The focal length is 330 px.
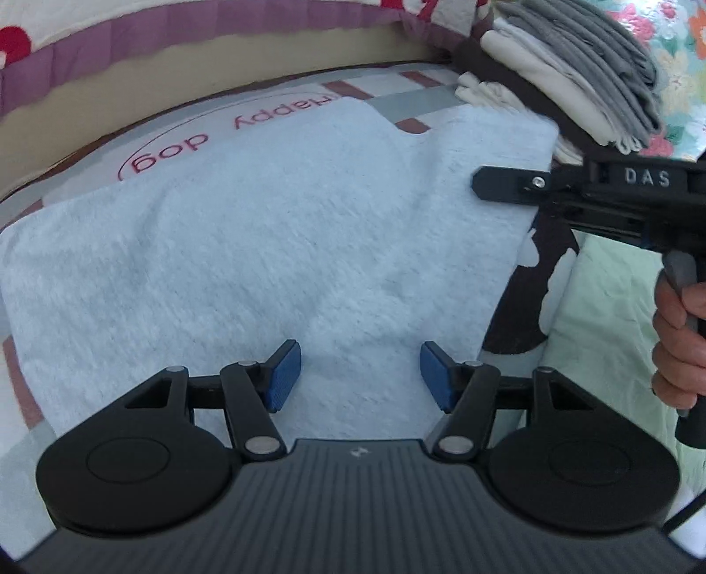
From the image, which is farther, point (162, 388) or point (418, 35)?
point (418, 35)

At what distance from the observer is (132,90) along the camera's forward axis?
24.9 centimetres

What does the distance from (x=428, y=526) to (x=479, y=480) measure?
14 mm

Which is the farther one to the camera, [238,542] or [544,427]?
[544,427]

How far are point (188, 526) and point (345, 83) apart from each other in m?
0.495

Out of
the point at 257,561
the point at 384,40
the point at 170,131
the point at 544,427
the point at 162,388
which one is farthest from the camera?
the point at 384,40

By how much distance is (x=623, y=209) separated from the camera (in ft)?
0.407

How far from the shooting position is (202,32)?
0.842ft

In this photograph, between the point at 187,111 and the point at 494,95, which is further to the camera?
the point at 494,95

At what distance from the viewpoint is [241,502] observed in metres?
0.045

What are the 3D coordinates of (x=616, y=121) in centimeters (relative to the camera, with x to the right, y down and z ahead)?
(44.7, -28.4, 37.7)

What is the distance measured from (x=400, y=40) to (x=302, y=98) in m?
0.295

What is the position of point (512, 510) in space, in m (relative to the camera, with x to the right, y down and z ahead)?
(0.027, 0.039, 0.043)

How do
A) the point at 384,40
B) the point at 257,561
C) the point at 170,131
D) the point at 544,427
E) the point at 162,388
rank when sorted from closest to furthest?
the point at 257,561
the point at 544,427
the point at 162,388
the point at 170,131
the point at 384,40

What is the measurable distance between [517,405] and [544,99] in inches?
21.25

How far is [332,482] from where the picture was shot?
5.2 cm

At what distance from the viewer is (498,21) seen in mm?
375

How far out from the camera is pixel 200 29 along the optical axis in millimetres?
251

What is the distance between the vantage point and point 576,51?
1.149ft

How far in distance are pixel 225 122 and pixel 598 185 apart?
0.338 meters

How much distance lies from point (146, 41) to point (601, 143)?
25.88 inches

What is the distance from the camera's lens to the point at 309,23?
0.332 metres

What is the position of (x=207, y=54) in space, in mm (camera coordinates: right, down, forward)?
(-175, -274, 288)
